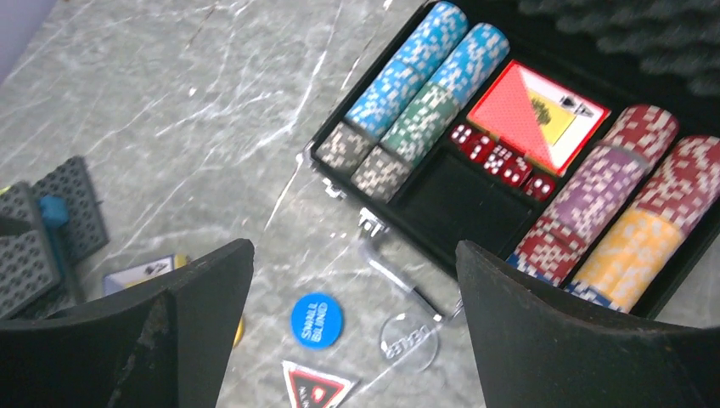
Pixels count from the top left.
> Relative to the gripper, how far over to the left or right is the red card deck seen at x=537, y=115? Reply in plain English.
Seen from the wrist camera, the red card deck seen at x=537, y=115 is offset from the fingertips by 148 millimeters right.
> The chip rows seen at x=407, y=93 sideways from the fingers: how far? Reply in plain English.
The left/right displacement of the chip rows seen at x=407, y=93 relative to the tool tip is 42 millimeters right.
> What is the Euclidean distance from the gripper fingertips to the tiny red dice seen at x=501, y=160? Reply in plain English.
The distance separating the tiny red dice seen at x=501, y=160 from the fingertips is 202 millimeters.
